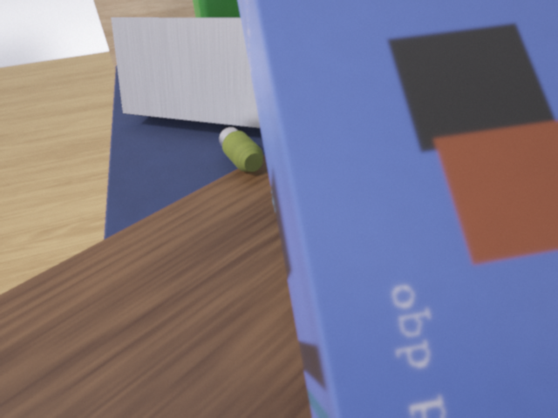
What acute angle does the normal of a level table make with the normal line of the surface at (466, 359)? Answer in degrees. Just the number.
38
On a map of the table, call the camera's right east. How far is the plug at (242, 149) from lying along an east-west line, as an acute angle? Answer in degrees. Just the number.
63
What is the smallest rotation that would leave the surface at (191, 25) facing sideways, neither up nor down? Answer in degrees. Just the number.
15
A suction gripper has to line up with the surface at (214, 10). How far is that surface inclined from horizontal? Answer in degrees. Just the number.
90
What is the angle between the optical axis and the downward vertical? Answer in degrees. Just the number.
54
